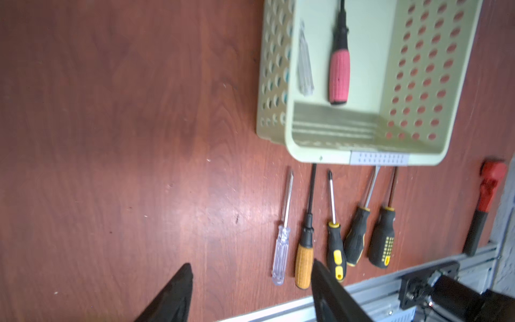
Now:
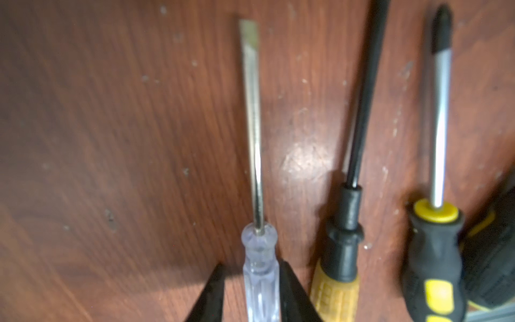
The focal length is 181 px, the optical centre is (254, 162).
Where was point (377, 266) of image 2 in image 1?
[318, 250]
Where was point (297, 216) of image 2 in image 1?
[294, 224]
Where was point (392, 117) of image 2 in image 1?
[320, 194]
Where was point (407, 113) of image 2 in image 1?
[324, 193]
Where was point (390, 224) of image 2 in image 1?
[322, 231]
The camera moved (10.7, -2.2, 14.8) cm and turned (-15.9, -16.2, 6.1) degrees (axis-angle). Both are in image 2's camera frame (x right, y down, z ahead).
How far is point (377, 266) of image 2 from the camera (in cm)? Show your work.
In image 1: (318, 250)
Lens distortion: small, but non-square pixels can throw off triangulation
Depth by eye ≈ 10.6 cm
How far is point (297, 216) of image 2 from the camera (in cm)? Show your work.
In image 1: (294, 224)
Lens distortion: small
Without the rotation = (294, 224) rotated by (15.9, 16.2, -6.1) degrees = (354, 167)
Parallax in x = 354 − 297 = 57 px
Pixels from centre = 354 − 254 = 100 px
Depth = (focal length × move right − pixels from centre × move ahead) / parallax = (181 × 10.7 − 100 × 14.8) / 57 = (1936.7 − 1480) / 57 = 456.7 / 57 = 8.0 cm
